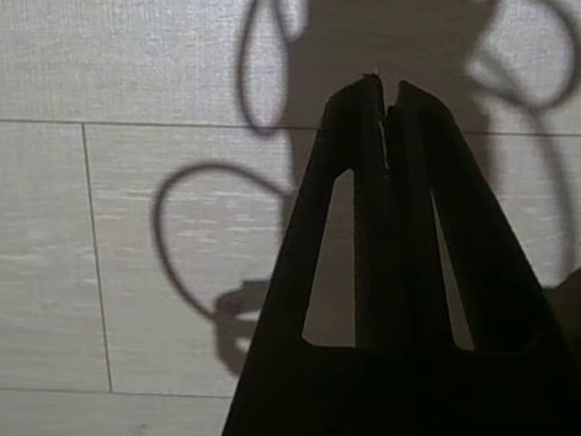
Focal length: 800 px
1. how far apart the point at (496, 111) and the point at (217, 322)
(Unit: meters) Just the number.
0.220
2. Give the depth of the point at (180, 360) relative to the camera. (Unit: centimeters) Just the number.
53.9
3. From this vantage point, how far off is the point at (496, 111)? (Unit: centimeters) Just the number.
44.7
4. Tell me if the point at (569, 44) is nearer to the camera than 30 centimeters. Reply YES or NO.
NO
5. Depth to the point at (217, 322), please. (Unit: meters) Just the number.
0.524
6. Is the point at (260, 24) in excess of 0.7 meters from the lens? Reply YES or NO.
NO
